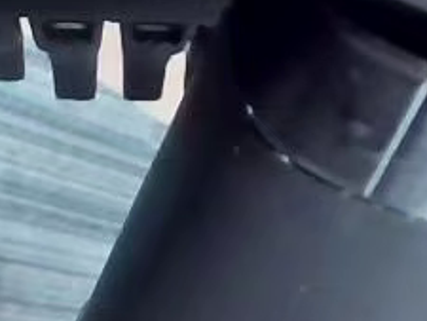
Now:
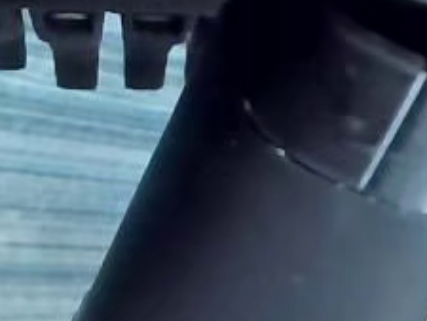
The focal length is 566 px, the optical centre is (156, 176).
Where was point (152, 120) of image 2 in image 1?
hidden
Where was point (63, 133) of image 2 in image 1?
[71, 230]
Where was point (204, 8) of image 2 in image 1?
on the gripper
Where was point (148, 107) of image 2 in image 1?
hidden
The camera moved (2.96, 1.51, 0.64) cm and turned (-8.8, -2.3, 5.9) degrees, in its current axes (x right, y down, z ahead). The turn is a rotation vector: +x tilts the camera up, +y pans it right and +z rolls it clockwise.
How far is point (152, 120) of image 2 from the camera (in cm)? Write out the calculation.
Match in image 1: hidden, so can't triangulate
Depth: about 57.1 cm
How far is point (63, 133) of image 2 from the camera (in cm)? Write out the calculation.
Match in image 1: (71, 230)
Lens distortion: small
Corrected for the turn = (71, 230) rotated by (8.8, 2.3, -5.9) degrees = (96, 150)
Parallax in x = 96 - 63 = 33 px
Pixels from centre = 96 - 156 = -60 px
Depth = (focal length * move right - pixels from centre * move ahead) / parallax = (566 * 2.96 - (-60) * 0.64) / 33 = (1675.36 - (-38.4)) / 33 = 1713.76 / 33 = 51.9 cm
